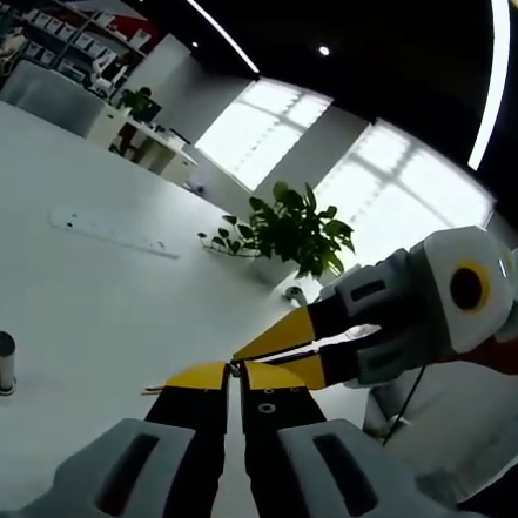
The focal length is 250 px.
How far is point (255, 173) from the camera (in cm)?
325.3
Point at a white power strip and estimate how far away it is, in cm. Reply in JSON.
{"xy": [68, 219], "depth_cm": 35.2}
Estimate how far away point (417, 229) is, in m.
1.964
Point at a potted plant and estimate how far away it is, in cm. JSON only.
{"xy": [288, 236], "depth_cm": 78.5}
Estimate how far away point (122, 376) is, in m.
0.219
